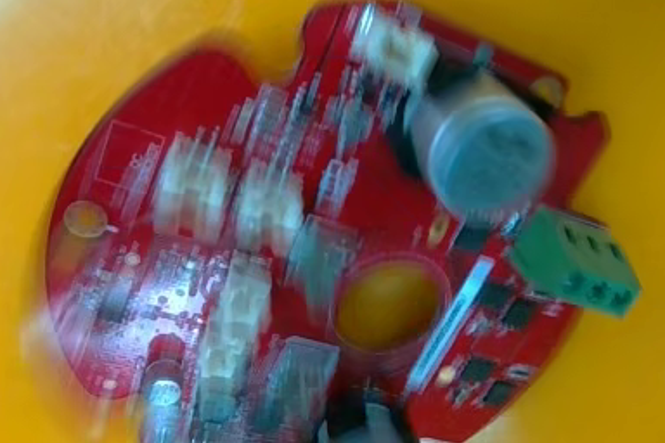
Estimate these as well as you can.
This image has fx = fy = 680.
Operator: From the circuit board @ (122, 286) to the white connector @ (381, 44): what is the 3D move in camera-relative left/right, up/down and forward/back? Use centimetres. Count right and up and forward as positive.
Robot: (+4.2, +3.6, -1.1)
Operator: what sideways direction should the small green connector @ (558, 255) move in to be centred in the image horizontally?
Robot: left
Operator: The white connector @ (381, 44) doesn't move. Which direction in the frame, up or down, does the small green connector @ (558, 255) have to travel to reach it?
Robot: up
